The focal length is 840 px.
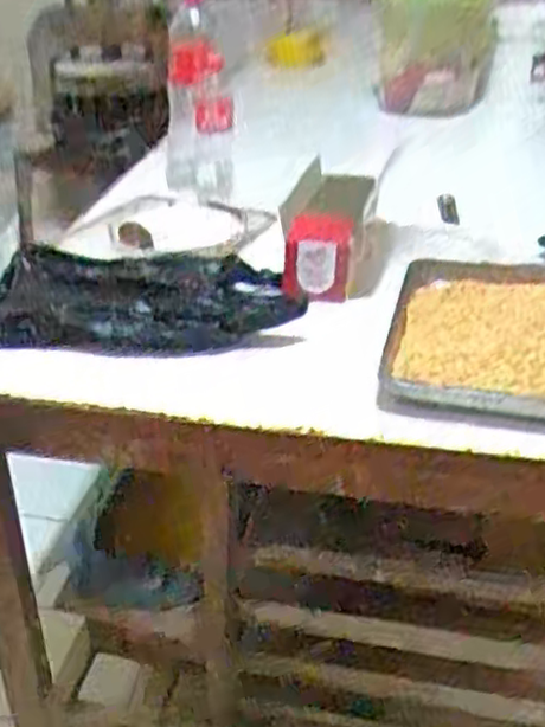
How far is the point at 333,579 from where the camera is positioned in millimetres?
1167

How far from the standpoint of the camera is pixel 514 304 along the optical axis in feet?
3.978

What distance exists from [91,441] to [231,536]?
259 millimetres

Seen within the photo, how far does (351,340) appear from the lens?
4.245 feet

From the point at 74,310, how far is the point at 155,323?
0.144 metres

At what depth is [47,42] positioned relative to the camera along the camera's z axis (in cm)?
246.0

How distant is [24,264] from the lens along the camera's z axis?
127.2cm

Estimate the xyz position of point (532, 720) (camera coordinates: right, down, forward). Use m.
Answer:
(0.384, 0.524, 1.211)

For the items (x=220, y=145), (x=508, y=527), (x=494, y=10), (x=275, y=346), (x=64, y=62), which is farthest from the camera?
(x=64, y=62)

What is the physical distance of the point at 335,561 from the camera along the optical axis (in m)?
1.145

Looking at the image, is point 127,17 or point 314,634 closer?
point 314,634

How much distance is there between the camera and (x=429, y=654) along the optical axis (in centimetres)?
120.7

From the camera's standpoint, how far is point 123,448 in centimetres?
106.6

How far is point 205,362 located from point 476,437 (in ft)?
1.274

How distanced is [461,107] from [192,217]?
108.1cm

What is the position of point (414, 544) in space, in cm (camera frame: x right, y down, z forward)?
(18.3, 23.6, 109.6)

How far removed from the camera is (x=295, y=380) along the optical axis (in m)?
1.211

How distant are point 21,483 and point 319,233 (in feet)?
1.811

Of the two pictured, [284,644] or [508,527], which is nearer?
[508,527]

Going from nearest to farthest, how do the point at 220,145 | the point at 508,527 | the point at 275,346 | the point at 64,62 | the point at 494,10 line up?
the point at 508,527 < the point at 275,346 < the point at 220,145 < the point at 494,10 < the point at 64,62

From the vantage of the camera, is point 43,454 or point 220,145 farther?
point 220,145

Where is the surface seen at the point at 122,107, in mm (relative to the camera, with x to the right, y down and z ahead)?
(-414, -676, 2408)

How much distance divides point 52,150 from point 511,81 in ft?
4.144
